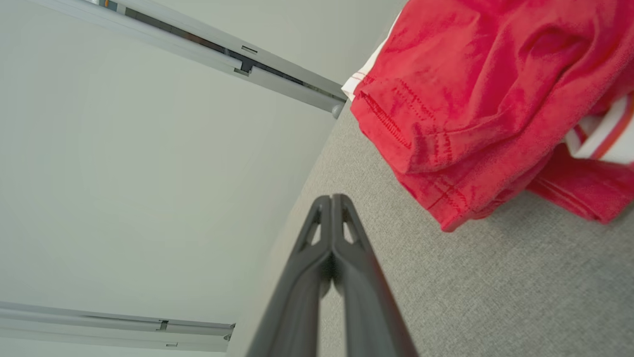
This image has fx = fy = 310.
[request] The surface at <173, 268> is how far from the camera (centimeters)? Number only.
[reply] 104.9
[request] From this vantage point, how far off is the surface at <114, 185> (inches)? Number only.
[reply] 33.4
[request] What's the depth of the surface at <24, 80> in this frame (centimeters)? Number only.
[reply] 66.7
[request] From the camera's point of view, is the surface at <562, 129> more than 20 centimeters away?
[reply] no
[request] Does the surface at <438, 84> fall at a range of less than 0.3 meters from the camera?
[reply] yes
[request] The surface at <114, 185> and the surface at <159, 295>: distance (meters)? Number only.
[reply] 0.476
